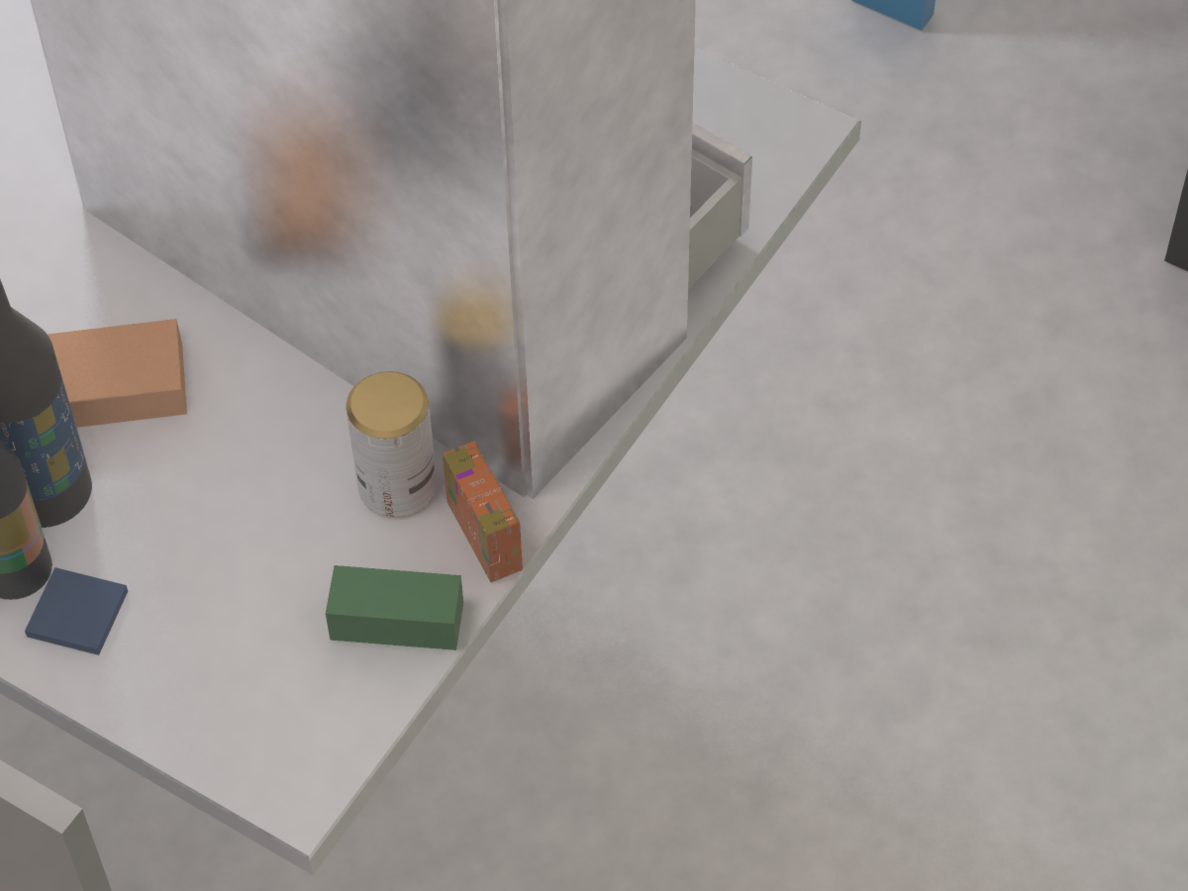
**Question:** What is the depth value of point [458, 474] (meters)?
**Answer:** 2.21 meters

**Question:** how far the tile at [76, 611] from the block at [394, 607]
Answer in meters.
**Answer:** 0.26 meters

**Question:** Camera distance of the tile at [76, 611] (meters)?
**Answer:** 2.21 meters

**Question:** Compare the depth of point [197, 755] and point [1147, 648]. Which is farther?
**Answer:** Point [1147, 648]

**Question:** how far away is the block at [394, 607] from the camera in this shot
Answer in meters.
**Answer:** 2.17 meters

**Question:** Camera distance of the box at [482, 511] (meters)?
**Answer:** 2.19 meters

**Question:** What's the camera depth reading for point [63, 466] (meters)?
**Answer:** 2.22 meters

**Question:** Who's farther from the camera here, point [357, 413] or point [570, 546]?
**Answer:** Point [570, 546]

